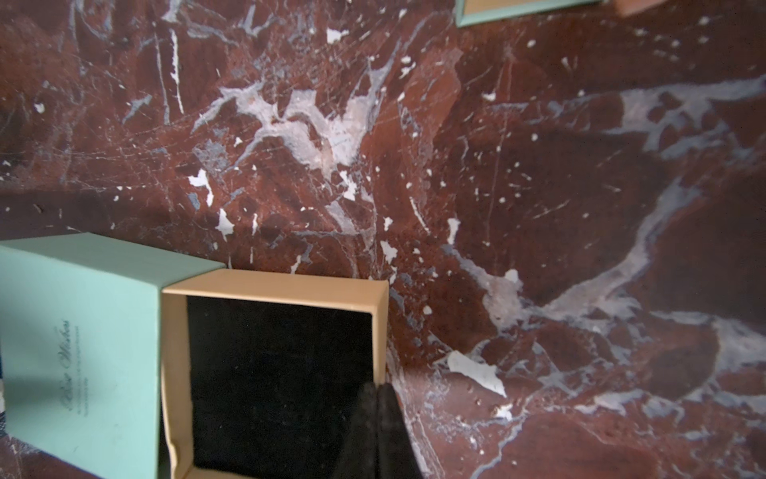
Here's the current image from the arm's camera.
For a straight-on approach to the mint-green sleeve seen at (x=83, y=323), shift the end effector 5 inches to the left and 0 inches up.
The mint-green sleeve seen at (x=83, y=323) appears at a camera distance of 4 inches.
